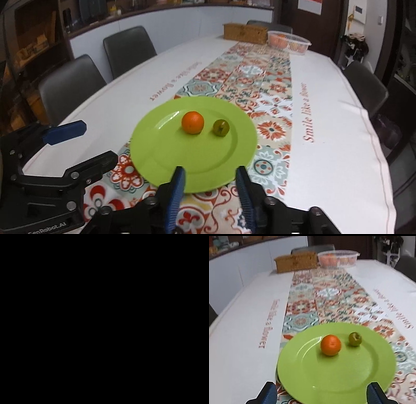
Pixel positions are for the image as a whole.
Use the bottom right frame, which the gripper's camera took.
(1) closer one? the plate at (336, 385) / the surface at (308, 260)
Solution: The plate at (336, 385)
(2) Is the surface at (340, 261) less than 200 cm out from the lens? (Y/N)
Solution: Y
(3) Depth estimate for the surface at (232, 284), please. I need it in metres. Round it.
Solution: 1.60 m
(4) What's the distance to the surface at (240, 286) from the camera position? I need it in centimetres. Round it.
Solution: 180 cm
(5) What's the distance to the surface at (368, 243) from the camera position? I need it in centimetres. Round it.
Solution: 216 cm
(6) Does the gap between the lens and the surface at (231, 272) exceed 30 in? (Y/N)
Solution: Y
